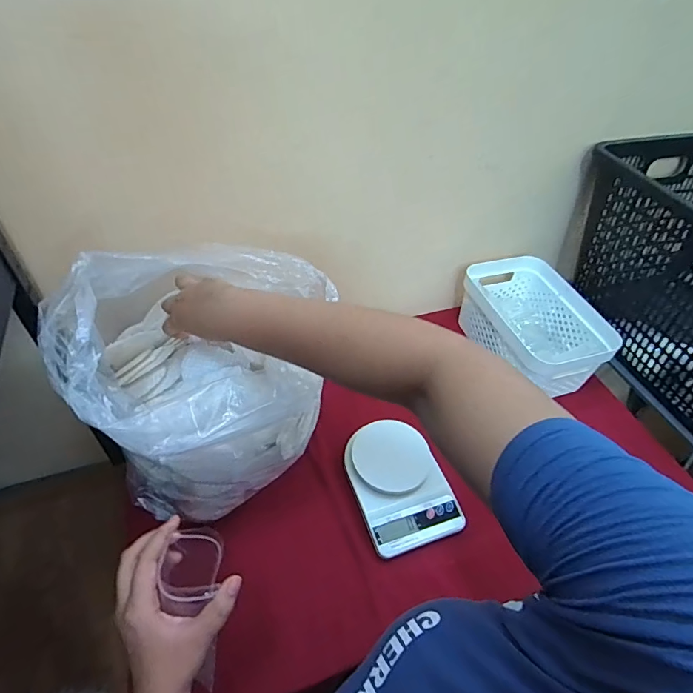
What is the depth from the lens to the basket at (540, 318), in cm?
81.1
